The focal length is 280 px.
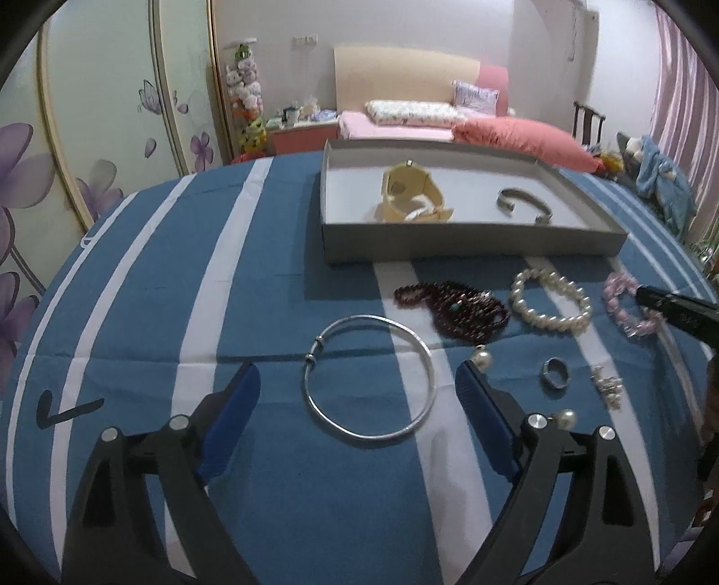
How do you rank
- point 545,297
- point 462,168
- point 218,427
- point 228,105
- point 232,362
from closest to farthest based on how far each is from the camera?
point 218,427 < point 232,362 < point 545,297 < point 462,168 < point 228,105

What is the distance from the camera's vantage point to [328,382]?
0.452ft

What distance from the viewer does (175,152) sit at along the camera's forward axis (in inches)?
42.16

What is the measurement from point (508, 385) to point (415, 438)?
6.1cm

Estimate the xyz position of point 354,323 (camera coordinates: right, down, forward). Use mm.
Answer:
(-3, 18, 163)

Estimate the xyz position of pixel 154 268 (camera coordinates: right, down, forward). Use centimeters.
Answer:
(-18.8, -2.3, 20.3)

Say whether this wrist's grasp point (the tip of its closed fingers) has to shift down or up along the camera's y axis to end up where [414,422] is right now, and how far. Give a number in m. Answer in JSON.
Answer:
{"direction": "down", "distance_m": 0.027}

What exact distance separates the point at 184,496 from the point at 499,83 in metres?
2.690

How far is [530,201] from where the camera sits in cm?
27.3

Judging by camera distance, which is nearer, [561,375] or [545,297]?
[561,375]

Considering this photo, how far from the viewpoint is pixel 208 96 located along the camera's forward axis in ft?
4.360

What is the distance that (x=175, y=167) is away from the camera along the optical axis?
1095mm

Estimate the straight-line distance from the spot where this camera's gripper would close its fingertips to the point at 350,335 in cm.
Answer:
3.0

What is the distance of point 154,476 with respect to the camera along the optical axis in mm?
92

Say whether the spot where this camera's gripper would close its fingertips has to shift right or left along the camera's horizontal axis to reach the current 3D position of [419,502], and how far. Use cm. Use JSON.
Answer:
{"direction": "right", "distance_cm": 2.7}

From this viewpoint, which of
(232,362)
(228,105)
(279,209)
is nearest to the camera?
(232,362)

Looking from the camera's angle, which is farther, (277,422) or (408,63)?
(408,63)

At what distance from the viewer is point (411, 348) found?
151mm

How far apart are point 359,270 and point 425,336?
0.221 ft

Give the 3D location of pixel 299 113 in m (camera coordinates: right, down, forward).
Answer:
(-0.427, -1.292, 1.650)

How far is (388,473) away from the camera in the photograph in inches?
4.16

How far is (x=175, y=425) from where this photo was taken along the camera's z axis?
62 millimetres

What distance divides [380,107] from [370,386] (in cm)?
191.1

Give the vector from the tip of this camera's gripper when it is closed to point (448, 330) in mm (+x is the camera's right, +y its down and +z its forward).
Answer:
(53, -13, 27)

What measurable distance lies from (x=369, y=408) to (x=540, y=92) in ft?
10.064

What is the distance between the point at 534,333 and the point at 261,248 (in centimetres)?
21.4

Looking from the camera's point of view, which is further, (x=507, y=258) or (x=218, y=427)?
(x=507, y=258)
